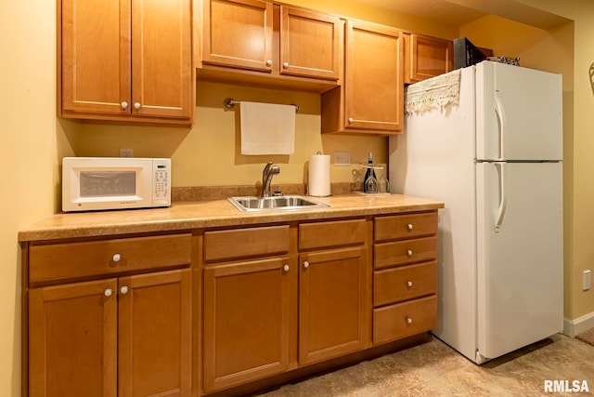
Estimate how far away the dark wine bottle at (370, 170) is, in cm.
242.2
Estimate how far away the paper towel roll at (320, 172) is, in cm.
221.9
